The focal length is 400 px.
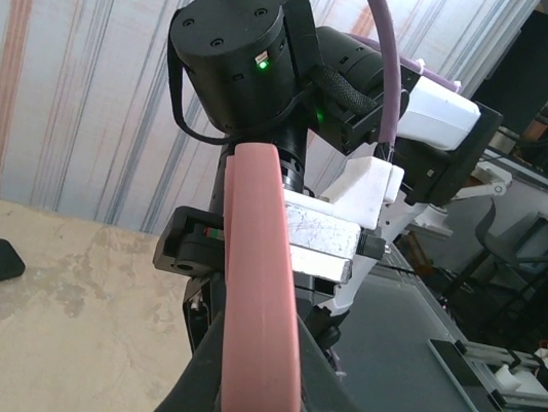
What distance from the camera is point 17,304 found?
50.8cm

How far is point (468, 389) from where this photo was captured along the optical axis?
80.3cm

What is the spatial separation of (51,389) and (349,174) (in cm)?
45.5

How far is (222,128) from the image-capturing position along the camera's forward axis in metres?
0.240

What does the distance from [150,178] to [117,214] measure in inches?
4.14

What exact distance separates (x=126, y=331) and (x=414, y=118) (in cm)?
46.1

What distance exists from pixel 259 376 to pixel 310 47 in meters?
0.202

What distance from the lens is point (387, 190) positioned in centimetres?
16.4

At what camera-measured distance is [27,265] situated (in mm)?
563

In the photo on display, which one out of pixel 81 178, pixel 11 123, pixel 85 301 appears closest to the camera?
pixel 85 301

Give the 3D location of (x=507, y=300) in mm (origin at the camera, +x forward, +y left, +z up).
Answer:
(3137, -1757, -709)

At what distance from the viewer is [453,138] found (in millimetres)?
418

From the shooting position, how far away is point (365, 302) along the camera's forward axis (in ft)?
3.004

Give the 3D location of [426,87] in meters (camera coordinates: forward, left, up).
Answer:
(0.350, -0.132, 0.103)

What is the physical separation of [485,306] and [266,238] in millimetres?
3361

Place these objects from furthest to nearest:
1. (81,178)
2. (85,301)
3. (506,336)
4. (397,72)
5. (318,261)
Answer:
(506,336), (81,178), (85,301), (397,72), (318,261)

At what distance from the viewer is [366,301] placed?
922 mm

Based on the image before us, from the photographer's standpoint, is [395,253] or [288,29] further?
[395,253]

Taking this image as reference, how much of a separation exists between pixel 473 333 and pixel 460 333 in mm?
1930

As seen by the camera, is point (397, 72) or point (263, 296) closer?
point (263, 296)

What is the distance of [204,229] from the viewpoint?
19.7 centimetres

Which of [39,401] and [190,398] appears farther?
[39,401]

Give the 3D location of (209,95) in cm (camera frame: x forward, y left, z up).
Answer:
(20.7, 3.4, 5.8)
